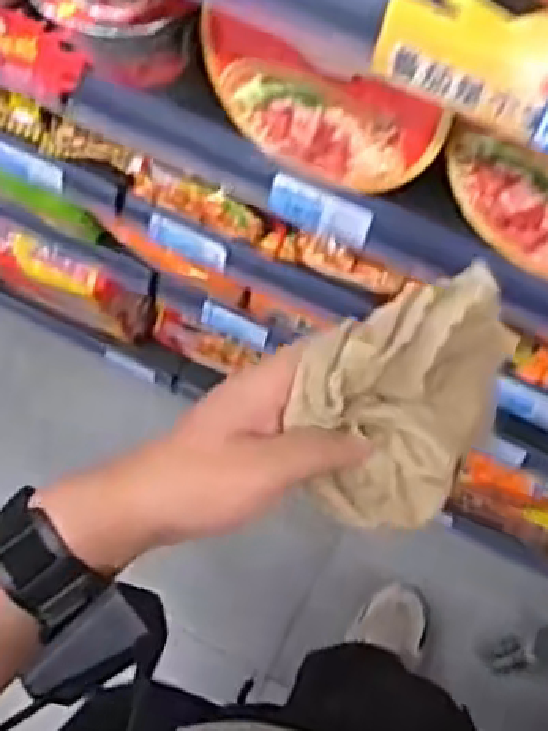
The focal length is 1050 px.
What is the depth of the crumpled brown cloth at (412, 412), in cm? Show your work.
Endpoints: (286, 430), (505, 324)
Real size ≈ 11.7 cm
Size in pixels = √((505 − 286)² + (430 − 324)²) = 243 px
Distance from the camera = focal length × real size / size in pixels = 1050 × 11.7 / 243 = 50.6 cm
